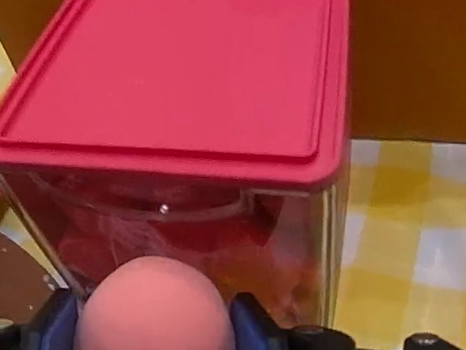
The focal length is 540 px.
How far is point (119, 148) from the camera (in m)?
0.153
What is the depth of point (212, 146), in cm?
14.3
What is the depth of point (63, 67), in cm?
18.6
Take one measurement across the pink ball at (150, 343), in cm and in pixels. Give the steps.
Real span ≈ 3.7 cm
Opposite edges: (76, 349), (233, 337)
Apparent span = sqrt((233 - 76)^2 + (349 - 337)^2) = 157 px
